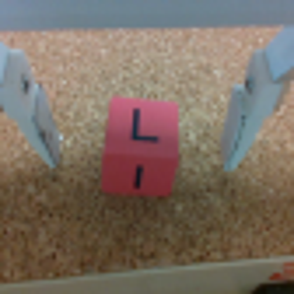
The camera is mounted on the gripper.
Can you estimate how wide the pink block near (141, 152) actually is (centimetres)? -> Around 3.2 centimetres, I'd say.
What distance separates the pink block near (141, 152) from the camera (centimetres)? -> About 16.4 centimetres from the camera.
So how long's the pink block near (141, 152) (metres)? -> I'd put the pink block near (141, 152) at 0.047 metres.
